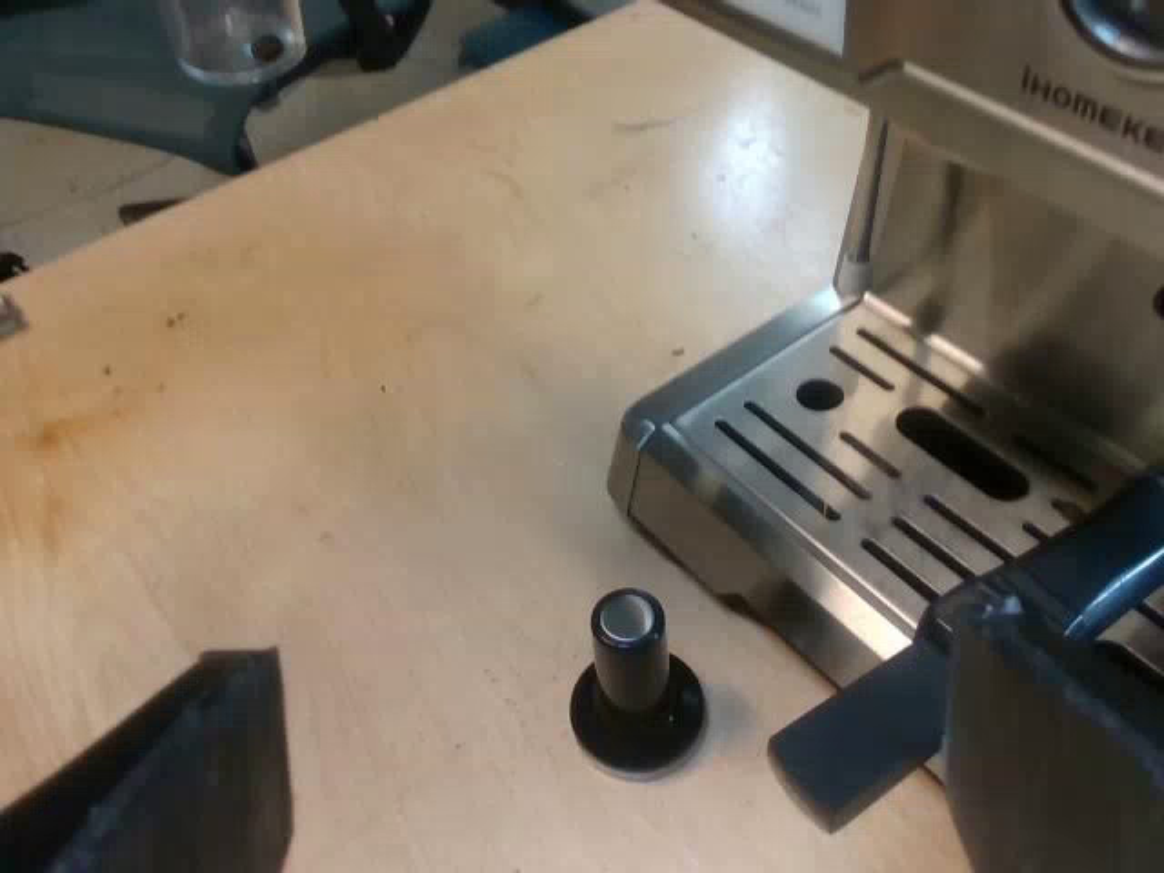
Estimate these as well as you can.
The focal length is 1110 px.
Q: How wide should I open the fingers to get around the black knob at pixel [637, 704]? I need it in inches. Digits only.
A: 1.8
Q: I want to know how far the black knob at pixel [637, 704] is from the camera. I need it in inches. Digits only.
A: 15.3
